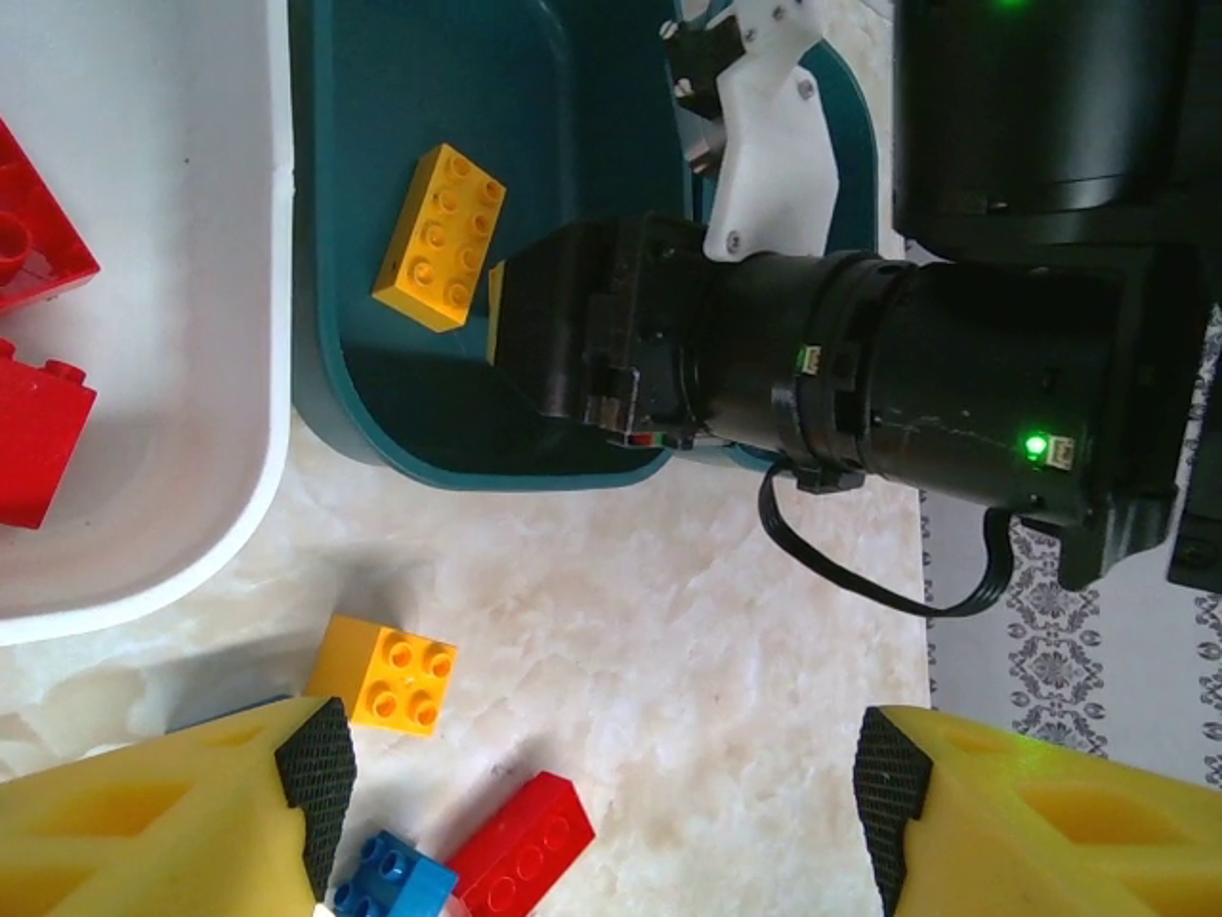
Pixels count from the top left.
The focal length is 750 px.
Q1. If a horizontal line swept up the image from its bottom edge, which would it touch first, the blue brick at (396, 883) or the orange-yellow brick at (388, 673)?
A1. the blue brick

Q2. If the image were rotated a full 360 degrees, which side would the white tub at (146, 106) be on, left or right?
A2. left

